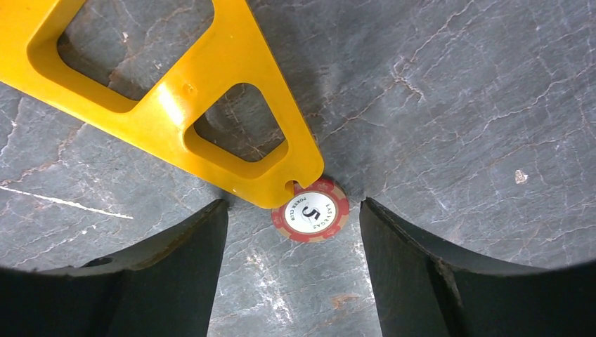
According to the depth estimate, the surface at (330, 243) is 7 inches from the camera.
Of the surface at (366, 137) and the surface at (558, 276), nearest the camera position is the surface at (558, 276).
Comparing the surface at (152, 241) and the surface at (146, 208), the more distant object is the surface at (146, 208).
